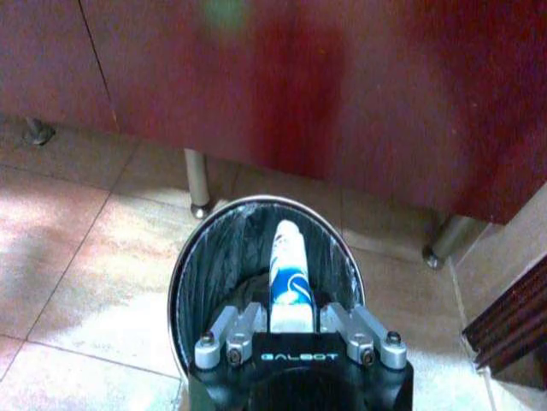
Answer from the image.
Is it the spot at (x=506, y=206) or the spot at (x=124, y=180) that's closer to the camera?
It looks like the spot at (x=506, y=206) is nearer.
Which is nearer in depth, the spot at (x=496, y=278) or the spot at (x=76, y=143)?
The spot at (x=496, y=278).
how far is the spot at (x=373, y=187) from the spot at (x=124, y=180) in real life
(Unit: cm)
Roughly 61.3 cm in a straight line.
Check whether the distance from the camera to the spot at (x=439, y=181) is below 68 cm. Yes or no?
Yes.
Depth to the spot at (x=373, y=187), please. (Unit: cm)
Somewhere near 54.0 cm.
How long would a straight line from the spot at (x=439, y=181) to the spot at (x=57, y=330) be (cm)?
Straight line: 74.9 cm.
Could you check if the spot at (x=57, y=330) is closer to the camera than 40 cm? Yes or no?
No.
